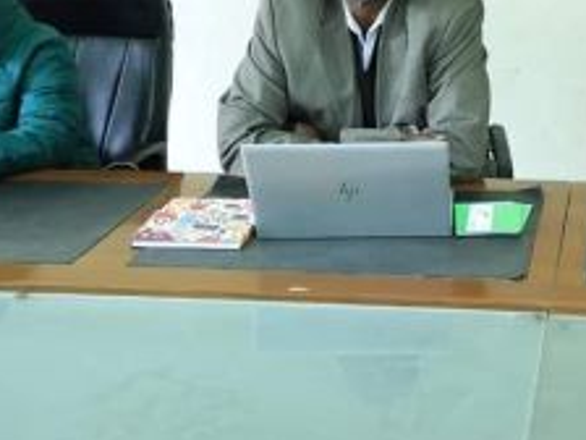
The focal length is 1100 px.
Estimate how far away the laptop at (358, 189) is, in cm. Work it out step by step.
Opposite edges: (248, 194), (453, 190)
True span ≈ 29.7 cm
Span in pixels = sqrt((453 - 248)^2 + (194 - 190)^2) = 205 px
Distance = focal length * true span / span in pixels = 1100 * 29.7 / 205 = 159.4 cm
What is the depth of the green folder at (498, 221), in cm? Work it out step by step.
Opposite edges: (453, 219), (530, 217)
True span ≈ 11.7 cm
Span in pixels = sqrt((530 - 453)^2 + (219 - 217)^2) = 77 px
Distance = focal length * true span / span in pixels = 1100 * 11.7 / 77 = 167.1 cm
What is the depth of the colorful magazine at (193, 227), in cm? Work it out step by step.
Opposite edges: (138, 227), (253, 229)
True span ≈ 17.4 cm
Span in pixels = sqrt((253 - 138)^2 + (229 - 227)^2) = 115 px
Distance = focal length * true span / span in pixels = 1100 * 17.4 / 115 = 166.4 cm
